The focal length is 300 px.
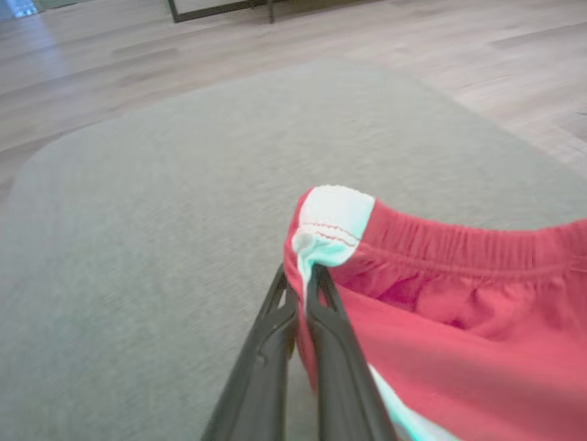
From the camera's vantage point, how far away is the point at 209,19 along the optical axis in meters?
1.797

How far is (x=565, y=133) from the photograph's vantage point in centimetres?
88.2

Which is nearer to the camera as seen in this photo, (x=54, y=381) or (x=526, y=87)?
(x=54, y=381)

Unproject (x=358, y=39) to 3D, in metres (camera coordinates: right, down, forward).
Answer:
(0.301, -0.832, 1.443)

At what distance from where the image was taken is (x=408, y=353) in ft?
0.436

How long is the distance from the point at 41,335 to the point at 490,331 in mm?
262

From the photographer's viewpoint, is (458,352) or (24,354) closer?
(458,352)

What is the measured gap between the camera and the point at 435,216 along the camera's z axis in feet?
0.673

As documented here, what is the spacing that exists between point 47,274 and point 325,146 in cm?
24.0

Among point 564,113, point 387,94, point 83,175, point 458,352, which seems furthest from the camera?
point 564,113

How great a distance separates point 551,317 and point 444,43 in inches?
61.70

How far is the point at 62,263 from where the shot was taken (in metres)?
0.219

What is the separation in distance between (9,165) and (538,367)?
4.475 feet

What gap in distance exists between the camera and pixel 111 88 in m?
1.287

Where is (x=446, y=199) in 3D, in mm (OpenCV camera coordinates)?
(111, -15, 217)

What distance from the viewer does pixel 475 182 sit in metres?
0.231

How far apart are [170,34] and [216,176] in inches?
71.15

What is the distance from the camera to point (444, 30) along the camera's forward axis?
1460mm

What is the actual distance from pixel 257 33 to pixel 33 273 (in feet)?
5.513

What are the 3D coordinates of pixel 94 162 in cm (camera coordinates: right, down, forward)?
(-19.8, -5.8, 30.4)

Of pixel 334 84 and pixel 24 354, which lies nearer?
pixel 24 354

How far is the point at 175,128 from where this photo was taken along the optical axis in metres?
0.326

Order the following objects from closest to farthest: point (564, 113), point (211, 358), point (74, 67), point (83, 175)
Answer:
1. point (211, 358)
2. point (83, 175)
3. point (564, 113)
4. point (74, 67)
